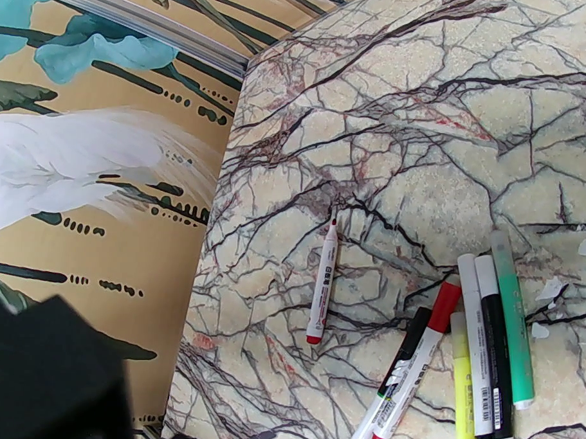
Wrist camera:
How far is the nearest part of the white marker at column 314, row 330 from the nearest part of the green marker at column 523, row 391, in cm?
18
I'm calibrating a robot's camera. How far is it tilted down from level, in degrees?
35
